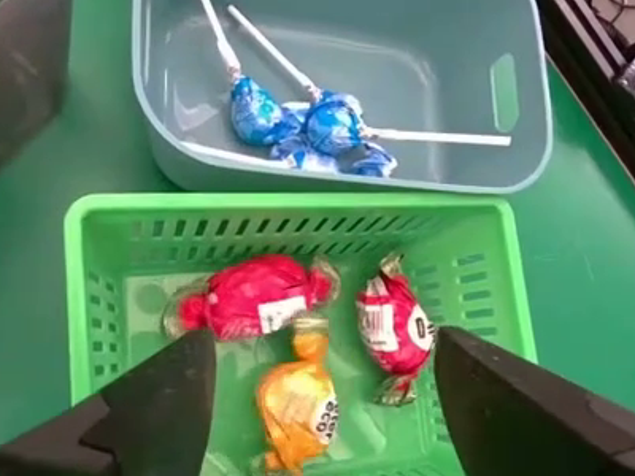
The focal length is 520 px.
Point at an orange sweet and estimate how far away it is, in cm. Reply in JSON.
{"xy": [299, 408], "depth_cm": 18.4}
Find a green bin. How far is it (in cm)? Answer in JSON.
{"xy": [386, 443], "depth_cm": 21.3}
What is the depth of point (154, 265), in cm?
19.6
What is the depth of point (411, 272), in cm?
22.1
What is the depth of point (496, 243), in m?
0.189
